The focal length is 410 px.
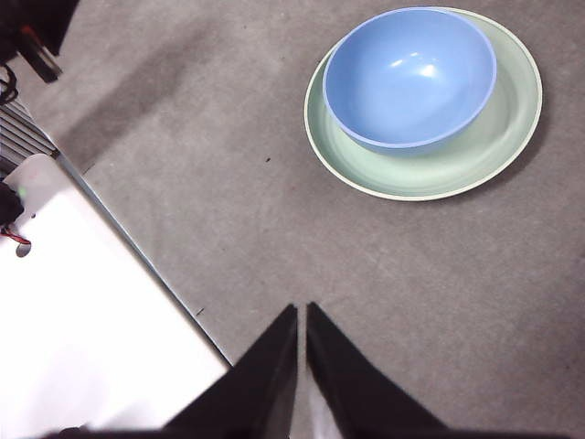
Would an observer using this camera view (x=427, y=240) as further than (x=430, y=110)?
No

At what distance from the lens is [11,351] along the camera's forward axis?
40.0 centimetres

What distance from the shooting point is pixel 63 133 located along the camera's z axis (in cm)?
49.3

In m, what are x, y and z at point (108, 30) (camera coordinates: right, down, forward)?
(-0.250, -0.245, 0.541)

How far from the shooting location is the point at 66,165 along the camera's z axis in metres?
0.477

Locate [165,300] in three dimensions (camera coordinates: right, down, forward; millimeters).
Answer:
(-123, 75, 379)

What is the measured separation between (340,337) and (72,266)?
39.8 centimetres

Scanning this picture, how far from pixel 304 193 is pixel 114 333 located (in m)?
0.217

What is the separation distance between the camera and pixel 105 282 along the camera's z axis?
40.2 cm

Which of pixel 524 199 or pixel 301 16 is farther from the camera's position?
pixel 301 16

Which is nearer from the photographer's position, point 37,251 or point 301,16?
point 37,251

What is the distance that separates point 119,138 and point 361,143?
0.287 meters

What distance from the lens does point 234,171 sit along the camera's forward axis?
413 millimetres

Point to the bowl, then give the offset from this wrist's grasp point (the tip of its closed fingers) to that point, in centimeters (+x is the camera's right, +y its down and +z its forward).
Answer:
(409, 75), offset (10.2, -16.5, 26.8)

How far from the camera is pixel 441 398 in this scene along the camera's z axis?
0.297 metres

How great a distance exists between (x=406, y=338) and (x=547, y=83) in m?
0.256

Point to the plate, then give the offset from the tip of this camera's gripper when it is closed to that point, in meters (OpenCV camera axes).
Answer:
[475, 151], offset (0.146, -0.086, 0.223)

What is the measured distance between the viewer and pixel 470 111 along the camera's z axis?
0.335 meters

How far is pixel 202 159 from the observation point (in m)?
0.429
